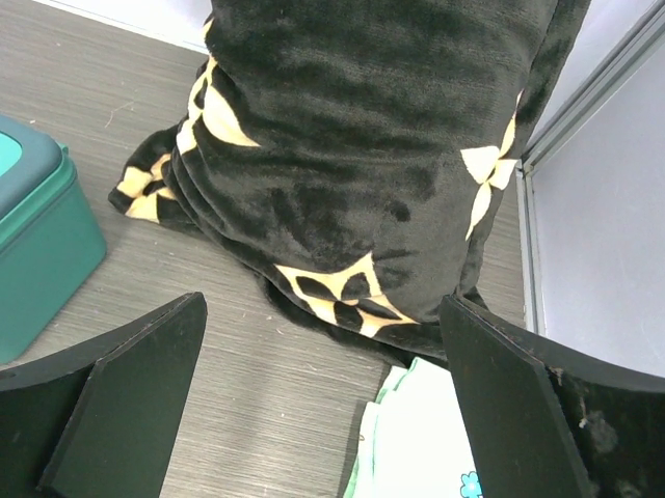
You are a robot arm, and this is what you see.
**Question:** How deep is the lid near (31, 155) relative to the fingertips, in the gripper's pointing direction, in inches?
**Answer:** Projected onto the approach axis, the distance from the fingertips to the lid near (31, 155) comes to 6.1in.

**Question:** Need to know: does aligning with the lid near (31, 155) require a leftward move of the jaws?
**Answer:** Yes.

